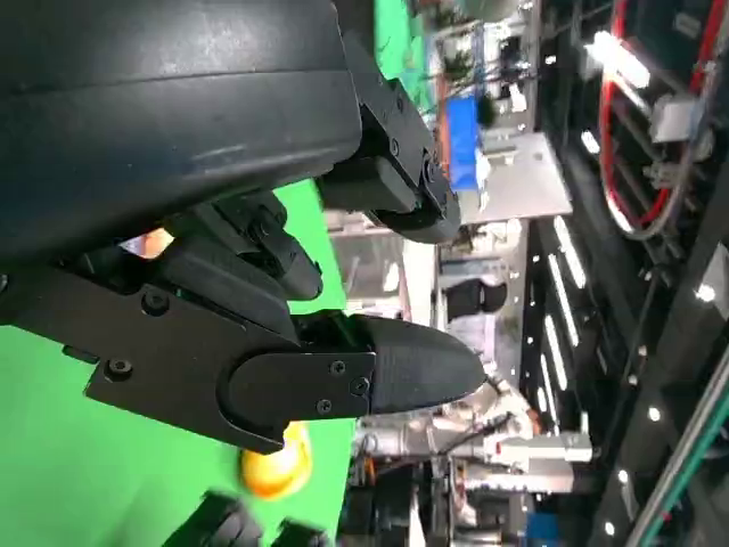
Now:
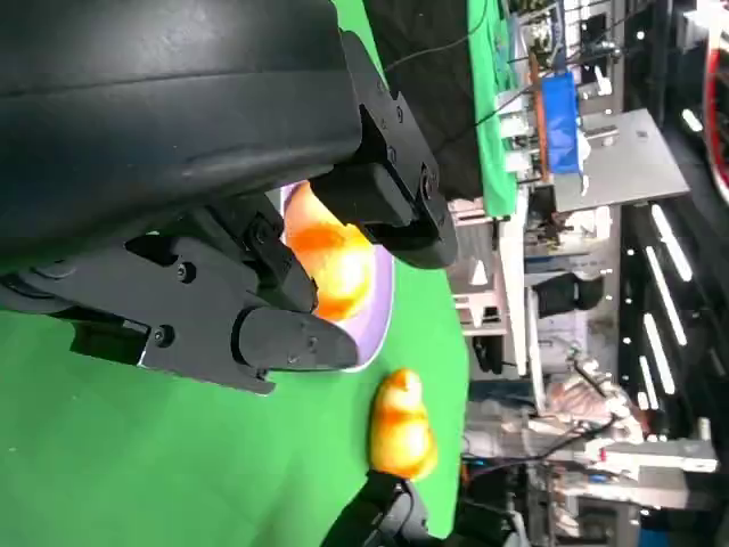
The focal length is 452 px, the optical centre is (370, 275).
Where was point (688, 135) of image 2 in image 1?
[586, 155]
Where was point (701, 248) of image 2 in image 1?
[593, 259]
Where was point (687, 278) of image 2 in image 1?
[581, 285]
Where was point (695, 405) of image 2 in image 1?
[582, 399]
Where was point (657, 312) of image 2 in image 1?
[556, 315]
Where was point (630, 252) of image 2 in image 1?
[535, 258]
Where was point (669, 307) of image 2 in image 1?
[566, 310]
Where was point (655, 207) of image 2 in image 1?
[557, 219]
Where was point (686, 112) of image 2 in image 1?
[585, 134]
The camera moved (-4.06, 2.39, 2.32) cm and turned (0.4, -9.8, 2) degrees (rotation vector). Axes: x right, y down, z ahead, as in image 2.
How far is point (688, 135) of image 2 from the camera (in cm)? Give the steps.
Same point in image 1: (586, 155)
Lens distortion: small
Corrected for the turn = (586, 155) rotated by (-0.4, 9.8, -2) degrees = (685, 136)
Shift in x = 685 - 688 = -3 px, too small to triangulate
Depth by eye ≈ 572.1 cm
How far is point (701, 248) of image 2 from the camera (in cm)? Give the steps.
Same point in image 1: (593, 259)
Lens distortion: small
Corrected for the turn = (593, 259) rotated by (-0.4, 9.8, -2) degrees = (698, 251)
Shift in x = 698 - 701 = -3 px, too small to triangulate
Depth by eye ≈ 523.2 cm
